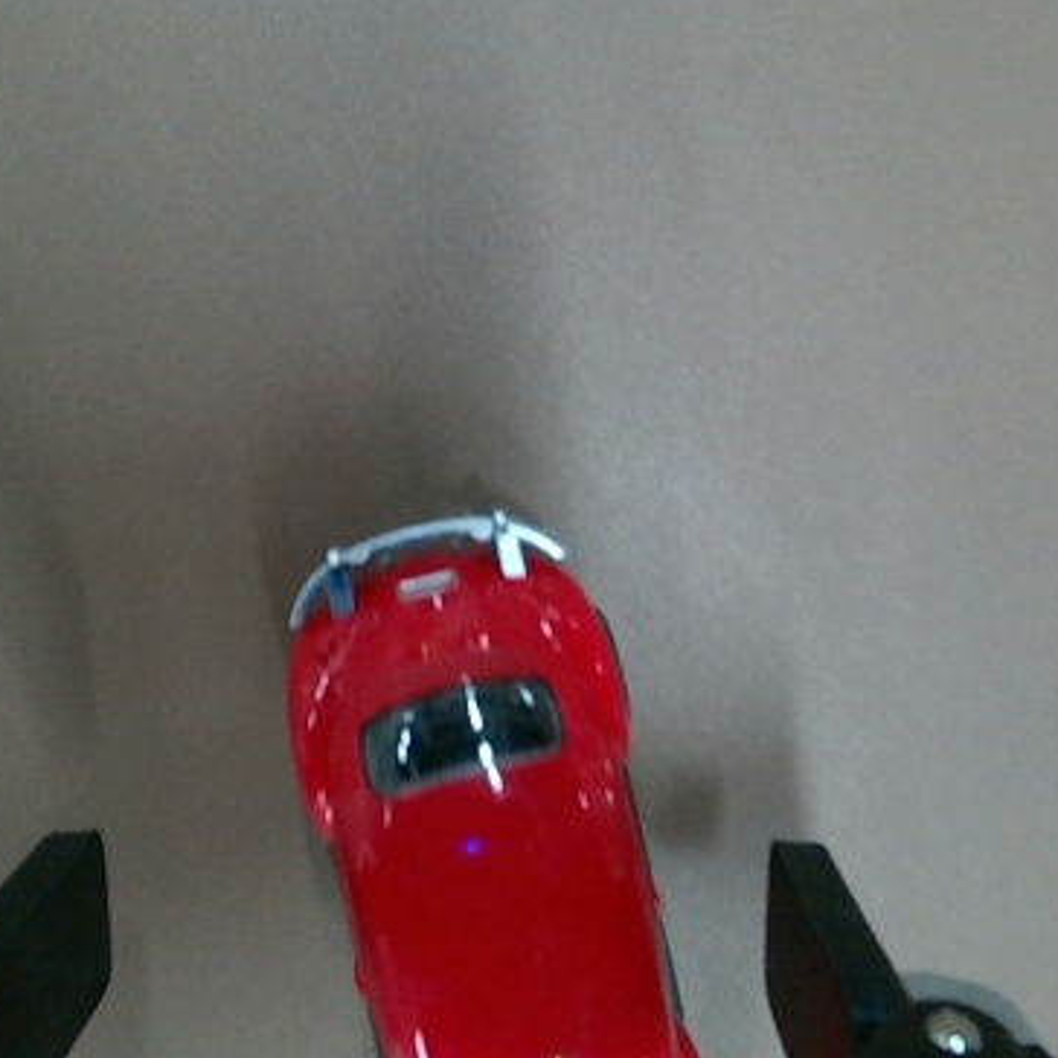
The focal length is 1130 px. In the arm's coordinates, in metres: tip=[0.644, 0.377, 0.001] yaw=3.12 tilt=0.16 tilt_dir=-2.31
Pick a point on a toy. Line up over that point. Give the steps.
Toy: at (460, 710)
Where the gripper would land: (447, 870)
Error right in the image ≈ 0.001 m
Error up in the image ≈ 0.029 m
Image right, in the arm's axes = (cos(yaw), sin(yaw)) = (cos(3.12), sin(3.12)) = (-1.000, 0.022)
Image up, in the arm's axes = (-sin(yaw), cos(yaw)) = (-0.022, -1.000)
Move = error right · image right + error up · image up = 0.001 · (-1.000, 0.022) + 0.029 · (-0.022, -1.000) = (-0.002, -0.029) m
Goal = tip + move = (0.644, 0.377) + (-0.002, -0.029) = (0.642, 0.348) m
Distance to move = √((-0.002)² + (-0.029)²) = 0.029 m
Lined up to begin with (within 0.02 m)? 0.029 ≥ 0.02, so no
